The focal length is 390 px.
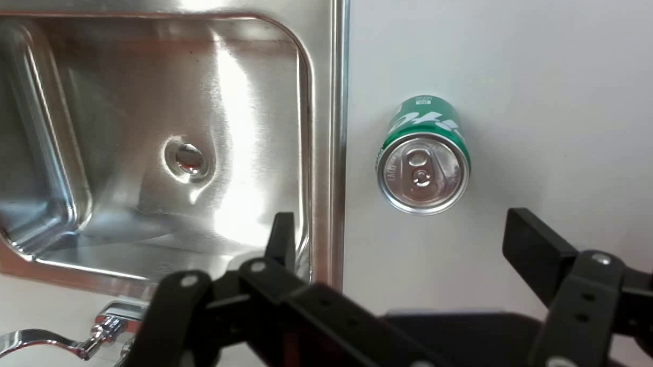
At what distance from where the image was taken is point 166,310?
0.317 ft

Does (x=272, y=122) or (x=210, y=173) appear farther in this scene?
(x=210, y=173)

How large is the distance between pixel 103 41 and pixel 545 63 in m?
0.481

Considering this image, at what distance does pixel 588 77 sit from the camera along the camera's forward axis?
287 millimetres

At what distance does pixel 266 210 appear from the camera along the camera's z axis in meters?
0.525

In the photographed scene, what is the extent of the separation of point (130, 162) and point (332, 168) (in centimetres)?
34.1

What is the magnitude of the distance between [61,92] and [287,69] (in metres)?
0.314

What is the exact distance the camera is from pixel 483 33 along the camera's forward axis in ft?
0.957

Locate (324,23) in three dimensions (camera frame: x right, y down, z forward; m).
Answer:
(-0.002, -0.127, 0.311)

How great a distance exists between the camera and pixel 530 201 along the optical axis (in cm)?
33.3

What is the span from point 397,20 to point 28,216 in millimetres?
539

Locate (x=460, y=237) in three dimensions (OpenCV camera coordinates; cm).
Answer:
(12.4, 5.0, 36.2)

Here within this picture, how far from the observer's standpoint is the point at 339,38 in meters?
0.315

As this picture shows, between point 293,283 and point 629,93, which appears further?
point 629,93

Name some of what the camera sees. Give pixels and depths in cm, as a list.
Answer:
- sink (325, 127): 34.8 cm

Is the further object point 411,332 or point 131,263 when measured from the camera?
point 131,263

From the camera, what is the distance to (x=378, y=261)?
0.394 metres

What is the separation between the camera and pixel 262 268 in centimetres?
11.5
